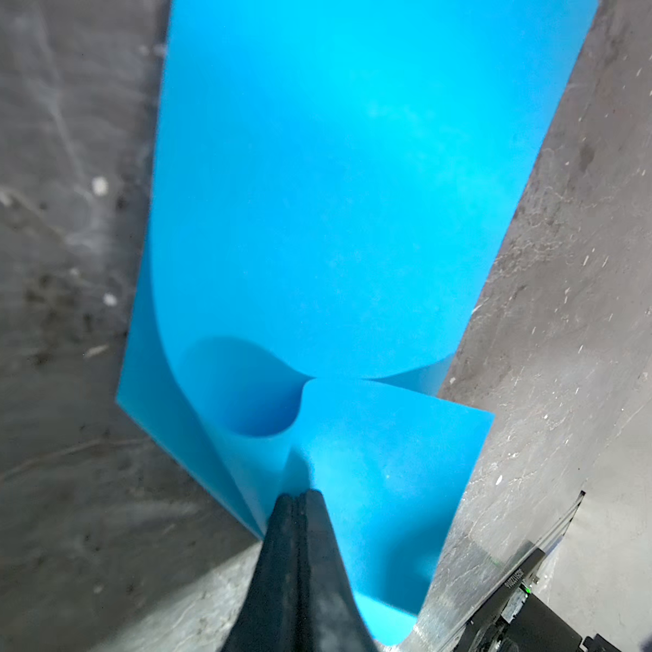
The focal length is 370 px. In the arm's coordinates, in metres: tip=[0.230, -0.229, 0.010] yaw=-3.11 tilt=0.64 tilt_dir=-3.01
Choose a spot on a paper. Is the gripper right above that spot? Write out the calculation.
Paper: pixel (343, 198)
Going straight down, the gripper lands at: (286, 508)
Error right in the picture ≈ 0.011 m
Error up in the picture ≈ 0.075 m
Picture right, in the arm's axes = (cos(yaw), sin(yaw)) = (cos(-3.11), sin(-3.11)) = (-1.000, -0.032)
Picture up, in the arm's axes = (-sin(yaw), cos(yaw)) = (0.032, -1.000)
Move = error right × picture right + error up × picture up = 0.011 × (-1.000, -0.032) + 0.075 × (0.032, -1.000) = (-0.009, -0.075) m
New position = tip + move = (0.230, -0.229) + (-0.009, -0.075) = (0.221, -0.304) m
Distance to move = √((-0.009)² + (-0.075)²) = 0.076 m
Lined up (within 0.02 m)? 0.076 ≥ 0.02, so no
